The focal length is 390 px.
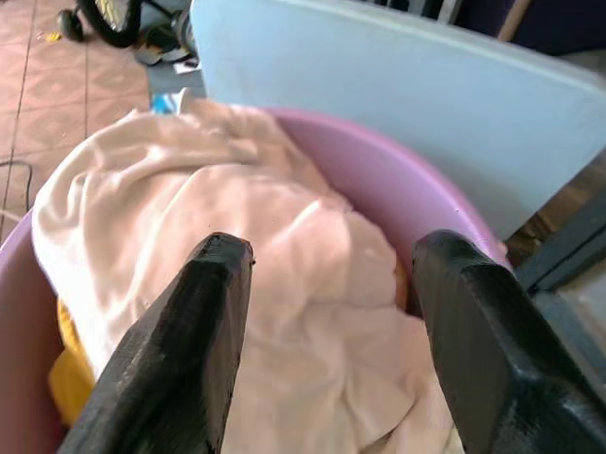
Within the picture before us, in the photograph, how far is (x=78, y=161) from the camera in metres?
0.224

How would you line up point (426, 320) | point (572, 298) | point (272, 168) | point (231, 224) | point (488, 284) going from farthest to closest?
point (572, 298) > point (272, 168) > point (231, 224) > point (426, 320) > point (488, 284)

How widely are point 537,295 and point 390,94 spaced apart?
65.6 centimetres

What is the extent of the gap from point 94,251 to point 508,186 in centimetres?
32.0

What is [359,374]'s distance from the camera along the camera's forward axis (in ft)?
0.752

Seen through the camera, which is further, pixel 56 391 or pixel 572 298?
pixel 572 298

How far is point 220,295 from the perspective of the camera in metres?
0.070

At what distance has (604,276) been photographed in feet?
2.242

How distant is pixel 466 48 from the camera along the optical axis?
0.291m

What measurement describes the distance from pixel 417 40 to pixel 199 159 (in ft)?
0.620

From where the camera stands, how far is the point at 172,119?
0.276m

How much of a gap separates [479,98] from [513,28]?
1.047 m

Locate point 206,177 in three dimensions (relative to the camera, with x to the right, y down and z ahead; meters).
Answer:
(-0.056, -0.029, 0.227)

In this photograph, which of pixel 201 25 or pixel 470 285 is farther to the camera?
pixel 201 25

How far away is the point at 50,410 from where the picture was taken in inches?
9.71

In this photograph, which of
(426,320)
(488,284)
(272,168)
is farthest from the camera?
(272,168)

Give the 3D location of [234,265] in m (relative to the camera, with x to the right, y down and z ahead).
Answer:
(-0.014, 0.008, 0.080)

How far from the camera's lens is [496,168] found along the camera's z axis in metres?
0.335

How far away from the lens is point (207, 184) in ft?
0.728

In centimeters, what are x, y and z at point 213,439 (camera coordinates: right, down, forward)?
(-1.6, 3.7, 6.8)

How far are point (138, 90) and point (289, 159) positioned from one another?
3.409 ft

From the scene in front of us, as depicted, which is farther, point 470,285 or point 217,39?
point 217,39

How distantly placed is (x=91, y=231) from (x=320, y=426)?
0.155m
